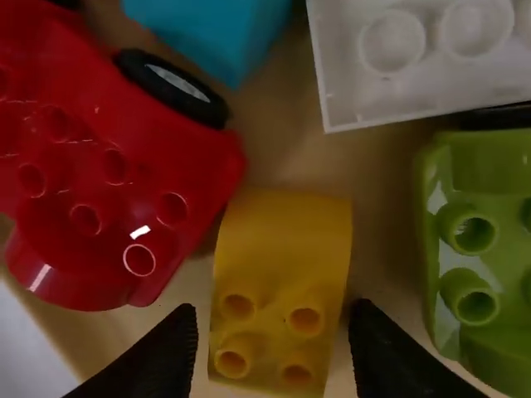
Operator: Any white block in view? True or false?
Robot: True.
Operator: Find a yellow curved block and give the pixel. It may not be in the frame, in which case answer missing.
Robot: x=282, y=249
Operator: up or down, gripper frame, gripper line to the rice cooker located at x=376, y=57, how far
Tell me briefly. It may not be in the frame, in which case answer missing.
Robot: missing
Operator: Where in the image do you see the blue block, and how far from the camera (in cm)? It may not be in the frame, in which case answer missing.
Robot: x=225, y=34, 6.1 cm
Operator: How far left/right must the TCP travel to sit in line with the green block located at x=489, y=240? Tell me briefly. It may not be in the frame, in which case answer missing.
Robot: Something like 4.3 cm right.
